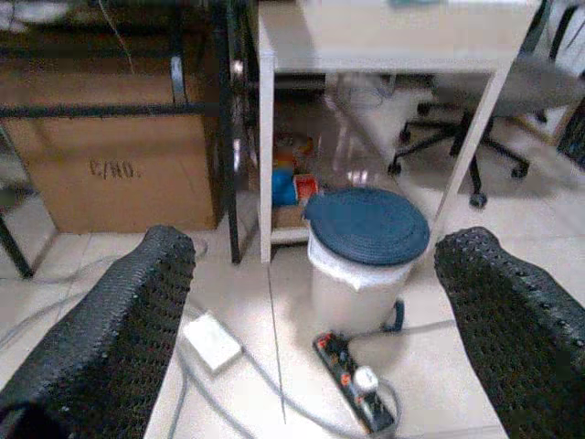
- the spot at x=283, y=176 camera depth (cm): 107.6
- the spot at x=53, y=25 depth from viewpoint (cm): 91.6
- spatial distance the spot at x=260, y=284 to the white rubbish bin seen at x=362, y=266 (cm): 39.1
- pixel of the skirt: skirt not visible
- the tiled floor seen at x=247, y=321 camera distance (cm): 94.3
